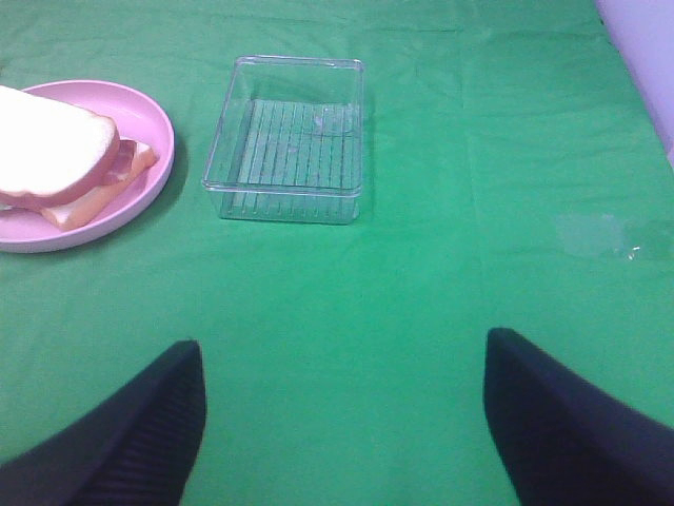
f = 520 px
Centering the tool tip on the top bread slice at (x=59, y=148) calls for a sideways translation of 22.4 centimetres left.
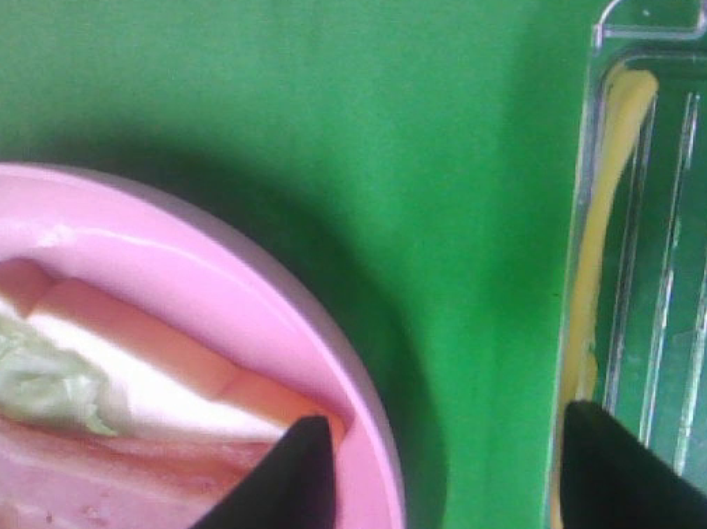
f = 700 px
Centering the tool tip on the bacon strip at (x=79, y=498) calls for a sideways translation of 10.7 centimetres left.
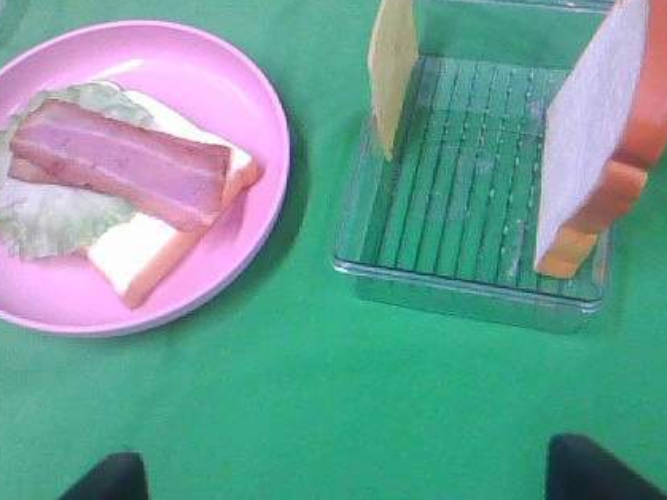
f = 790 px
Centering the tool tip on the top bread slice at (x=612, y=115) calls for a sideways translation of 12.4 centimetres right.
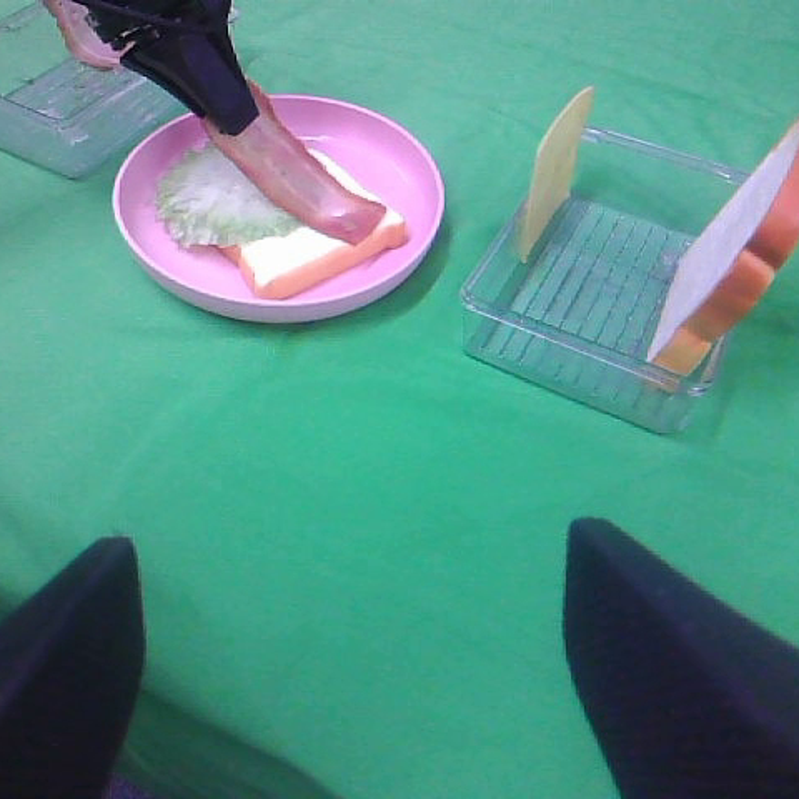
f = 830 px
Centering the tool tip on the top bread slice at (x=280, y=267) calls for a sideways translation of 2.8 centimetres left.
